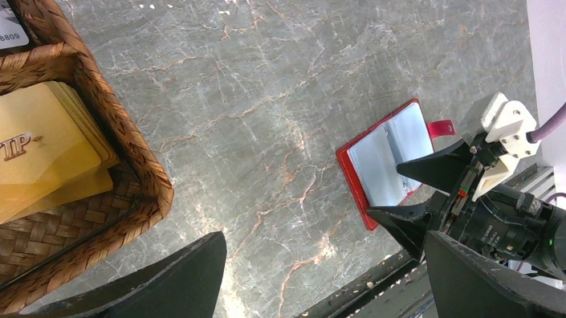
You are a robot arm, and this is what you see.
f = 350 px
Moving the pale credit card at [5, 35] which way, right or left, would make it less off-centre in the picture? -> right
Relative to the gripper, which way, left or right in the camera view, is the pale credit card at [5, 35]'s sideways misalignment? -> left
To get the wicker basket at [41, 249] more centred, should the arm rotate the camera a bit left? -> yes
